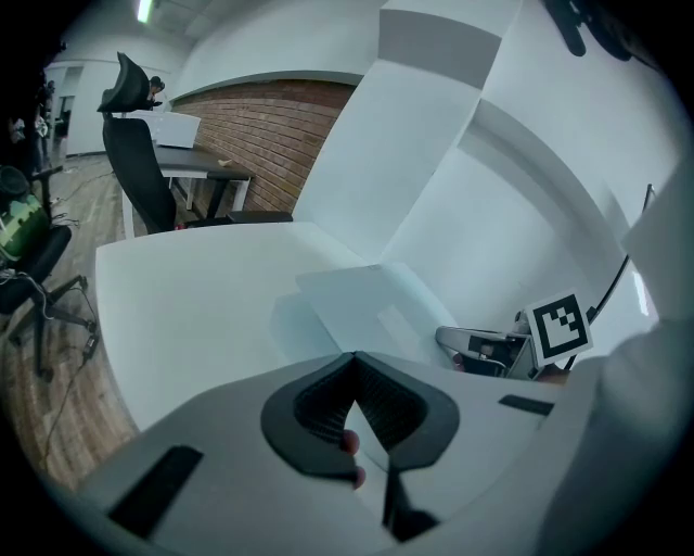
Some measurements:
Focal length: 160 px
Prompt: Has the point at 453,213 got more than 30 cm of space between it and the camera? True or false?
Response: true

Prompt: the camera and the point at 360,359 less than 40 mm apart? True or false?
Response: false

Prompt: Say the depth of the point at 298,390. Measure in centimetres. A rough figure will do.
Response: 6 cm

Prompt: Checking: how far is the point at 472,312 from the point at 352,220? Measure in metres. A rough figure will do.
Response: 0.66 m

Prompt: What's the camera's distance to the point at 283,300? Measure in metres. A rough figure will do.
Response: 0.25 m

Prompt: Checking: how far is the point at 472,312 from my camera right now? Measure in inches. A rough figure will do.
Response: 25 in

